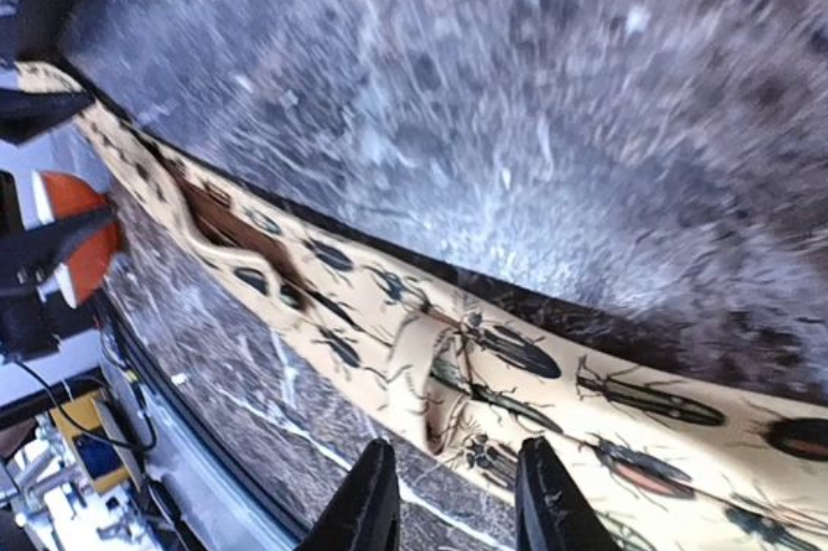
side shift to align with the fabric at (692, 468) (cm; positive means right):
5.3
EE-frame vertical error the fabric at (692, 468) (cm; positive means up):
-0.6
